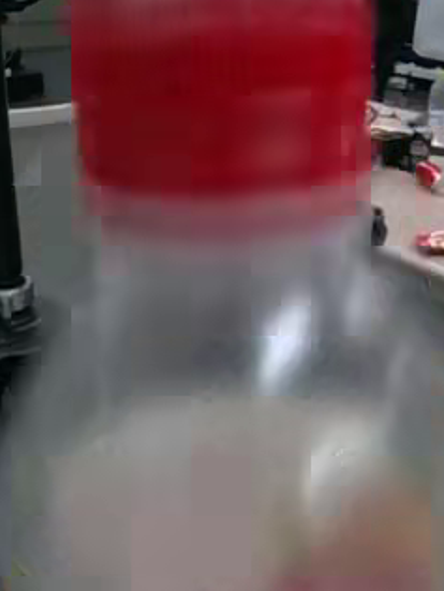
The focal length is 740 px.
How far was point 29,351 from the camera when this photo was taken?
61.0 cm

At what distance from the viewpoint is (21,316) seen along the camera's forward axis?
0.630m

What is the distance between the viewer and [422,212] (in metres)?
1.612

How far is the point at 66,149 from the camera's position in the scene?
164.2 centimetres
